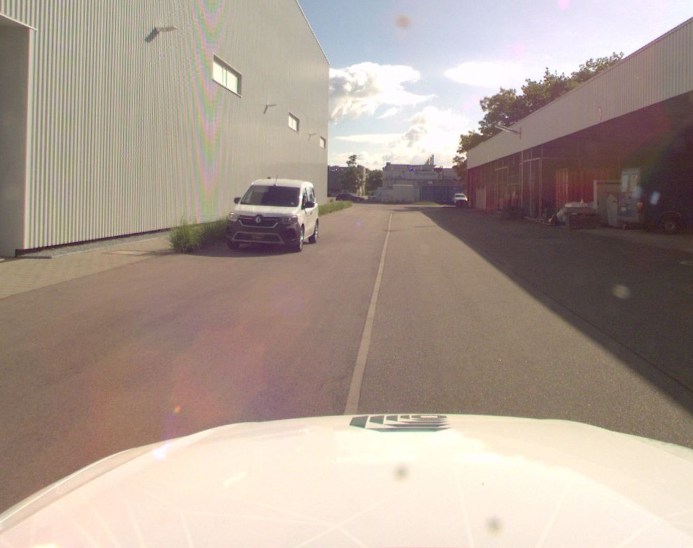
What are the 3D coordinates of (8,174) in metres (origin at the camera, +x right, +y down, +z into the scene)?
(-6.44, -1.95, 11.81)

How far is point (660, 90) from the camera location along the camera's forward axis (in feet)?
49.2

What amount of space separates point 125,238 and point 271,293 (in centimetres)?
874

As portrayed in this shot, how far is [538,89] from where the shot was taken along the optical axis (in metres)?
66.1

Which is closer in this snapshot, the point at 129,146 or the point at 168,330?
the point at 168,330

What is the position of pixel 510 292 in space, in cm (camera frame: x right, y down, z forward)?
(247, 25, 882)

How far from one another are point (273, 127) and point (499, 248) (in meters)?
21.1

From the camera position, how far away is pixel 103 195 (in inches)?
585

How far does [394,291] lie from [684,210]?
14697mm

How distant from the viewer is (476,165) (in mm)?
52356

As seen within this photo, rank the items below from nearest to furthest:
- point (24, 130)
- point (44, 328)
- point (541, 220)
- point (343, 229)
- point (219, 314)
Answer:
point (44, 328) → point (219, 314) → point (24, 130) → point (343, 229) → point (541, 220)

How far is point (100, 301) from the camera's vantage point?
8.13 metres

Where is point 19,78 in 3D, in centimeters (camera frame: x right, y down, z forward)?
(-622, -373, 1150)

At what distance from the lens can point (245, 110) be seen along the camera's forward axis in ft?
89.9

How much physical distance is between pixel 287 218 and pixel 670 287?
858cm

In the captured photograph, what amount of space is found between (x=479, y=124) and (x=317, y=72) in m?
21.3

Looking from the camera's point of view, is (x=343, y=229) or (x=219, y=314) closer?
(x=219, y=314)

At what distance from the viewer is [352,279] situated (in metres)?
10.6

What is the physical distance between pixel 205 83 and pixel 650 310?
729 inches

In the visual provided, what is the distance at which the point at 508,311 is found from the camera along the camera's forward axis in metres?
7.60

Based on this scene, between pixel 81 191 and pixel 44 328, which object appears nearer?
pixel 44 328

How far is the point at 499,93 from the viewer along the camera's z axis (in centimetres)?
6745

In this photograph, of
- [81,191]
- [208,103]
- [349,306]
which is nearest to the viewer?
[349,306]
